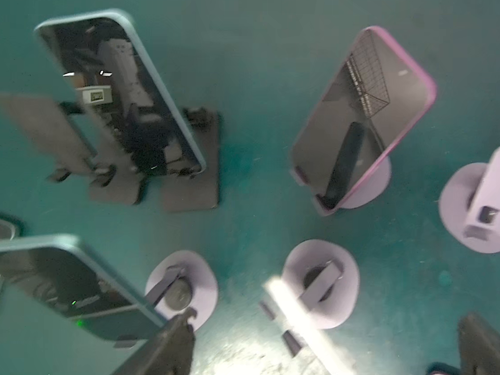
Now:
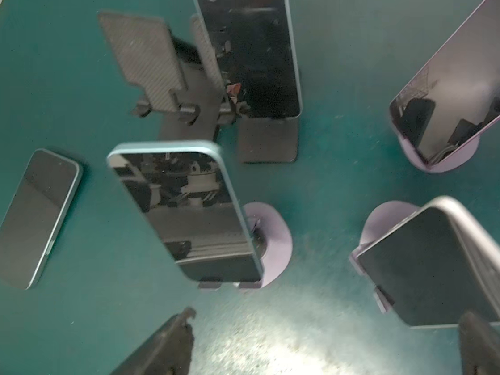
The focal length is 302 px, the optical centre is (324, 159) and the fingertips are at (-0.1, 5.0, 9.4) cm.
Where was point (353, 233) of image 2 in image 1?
[274, 274]
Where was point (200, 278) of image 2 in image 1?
[117, 337]
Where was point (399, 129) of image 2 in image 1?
[300, 175]
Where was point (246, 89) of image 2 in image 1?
[144, 154]
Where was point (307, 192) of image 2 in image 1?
[231, 236]
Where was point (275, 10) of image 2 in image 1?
[143, 86]
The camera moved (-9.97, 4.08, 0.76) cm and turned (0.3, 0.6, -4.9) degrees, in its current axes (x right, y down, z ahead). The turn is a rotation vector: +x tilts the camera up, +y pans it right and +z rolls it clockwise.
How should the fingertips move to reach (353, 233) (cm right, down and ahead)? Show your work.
Same point in image 1: (274, 274)
Lens distortion: small
With the camera's turn undone = (274, 274) rotated by (-0.3, -0.6, 4.9) degrees = (261, 271)
Disparity in x = 261 - 353 = -92 px
Pixels from centre = 261 - 324 = -63 px
Depth = (focal length · move right - pixels from centre · move ahead) / disparity = (302 · (-9.97) - (-63) · 0.76) / (-92) = (-3010.94 - (-47.88)) / (-92) = -2963.06 / (-92) = 32.2 cm
Right of the camera ≈ 3.0 cm
Down from the camera ≈ 7.5 cm
Offset = (right, down, depth) - fingertips = (3.0, 7.5, 32.2) - (-0.1, 5.0, 9.4) = (3.1, 2.5, 22.8) cm
Would closing now pinch that exact spot? no
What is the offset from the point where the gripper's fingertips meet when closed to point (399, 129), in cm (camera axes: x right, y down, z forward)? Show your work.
Same point in image 1: (300, 175)
Lens distortion: small
With the camera's turn undone = (300, 175) rotated by (-0.3, -0.6, 4.9) degrees = (295, 174)
Disparity in x = 295 - 399 = -104 px
Pixels from centre = 295 - 324 = -29 px
Depth = (focal length · move right - pixels from centre · move ahead) / disparity = (302 · (-9.97) - (-29) · 0.76) / (-104) = (-3010.94 - (-22.04)) / (-104) = -2988.9 / (-104) = 28.7 cm
Right of the camera ≈ 7.1 cm
Down from the camera ≈ -2.6 cm
Offset = (right, down, depth) - fingertips = (7.1, -2.6, 28.7) - (-0.1, 5.0, 9.4) = (7.2, -7.6, 19.3) cm
Would closing now pinch that exact spot? no
